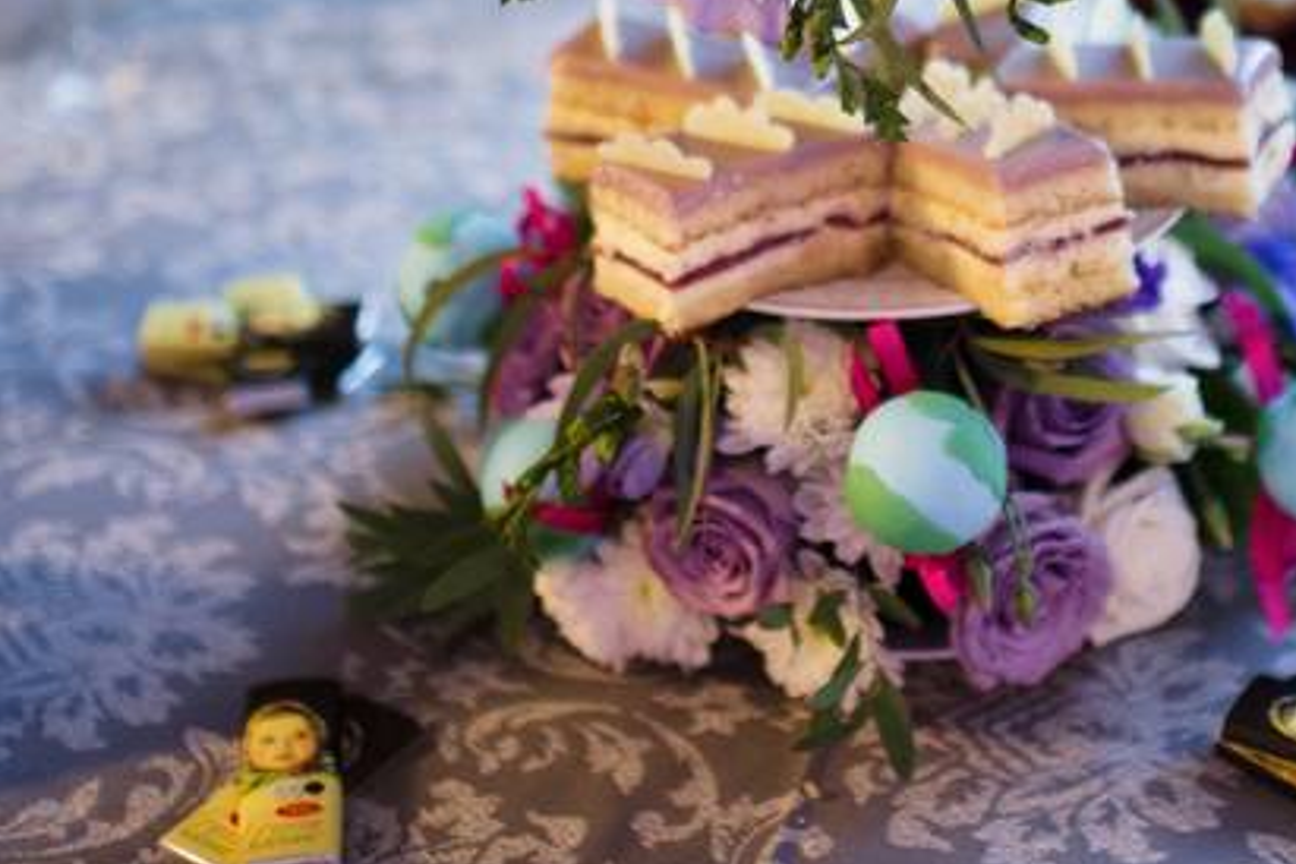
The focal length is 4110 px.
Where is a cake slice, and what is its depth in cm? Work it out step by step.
Position in the image: (736, 209)
Opposite edges: (591, 247), (890, 168)
Size in pixels = √((890 − 591)² + (247 − 168)²) = 309 px
Real size ≈ 10.3 cm
Distance from the camera = focal length × real size ÷ size in pixels = 4110 × 10.3 ÷ 309 = 137.0 cm
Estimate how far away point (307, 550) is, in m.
1.440
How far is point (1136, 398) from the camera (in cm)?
136.5
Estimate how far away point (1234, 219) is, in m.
1.437
